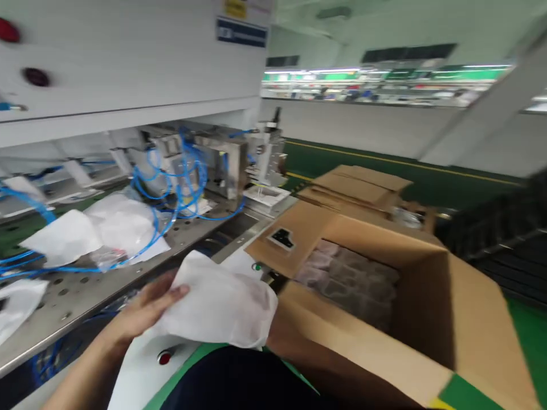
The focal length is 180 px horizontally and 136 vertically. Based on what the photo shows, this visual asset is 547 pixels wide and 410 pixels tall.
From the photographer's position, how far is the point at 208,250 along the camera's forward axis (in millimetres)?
783

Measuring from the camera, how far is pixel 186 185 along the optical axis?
0.563 m

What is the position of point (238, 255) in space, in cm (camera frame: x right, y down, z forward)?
(-11.9, 22.3, 58.7)

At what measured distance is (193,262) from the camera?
0.966ft

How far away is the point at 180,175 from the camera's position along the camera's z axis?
530 mm

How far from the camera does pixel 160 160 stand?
476 millimetres

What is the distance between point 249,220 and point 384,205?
200.2 cm

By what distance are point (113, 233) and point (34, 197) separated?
0.885ft

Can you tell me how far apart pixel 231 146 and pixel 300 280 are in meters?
0.736

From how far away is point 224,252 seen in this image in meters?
0.586

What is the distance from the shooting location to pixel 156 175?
528 millimetres

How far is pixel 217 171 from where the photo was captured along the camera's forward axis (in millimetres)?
928

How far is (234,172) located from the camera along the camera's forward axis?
1.806 feet

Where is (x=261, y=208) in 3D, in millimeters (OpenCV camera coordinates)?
(-56, 21, 800)

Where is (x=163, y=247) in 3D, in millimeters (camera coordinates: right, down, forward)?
(-344, 182, 499)
